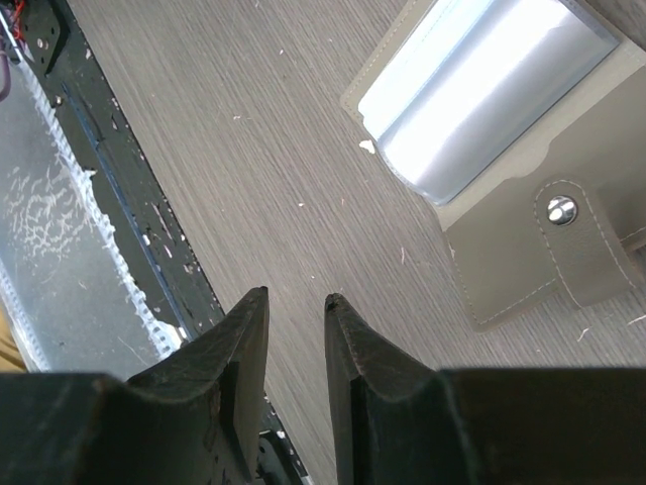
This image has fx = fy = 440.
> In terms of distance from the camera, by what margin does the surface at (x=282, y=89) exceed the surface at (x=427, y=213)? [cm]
With the surface at (x=427, y=213) set to zero depth, the surface at (x=282, y=89) sits at 3.6 cm.
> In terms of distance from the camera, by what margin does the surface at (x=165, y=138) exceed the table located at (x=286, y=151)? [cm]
With the table located at (x=286, y=151) set to zero depth, the surface at (x=165, y=138) sits at 7.2 cm.
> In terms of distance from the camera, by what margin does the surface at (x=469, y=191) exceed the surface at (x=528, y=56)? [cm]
With the surface at (x=528, y=56) set to zero depth, the surface at (x=469, y=191) sits at 4.5 cm.
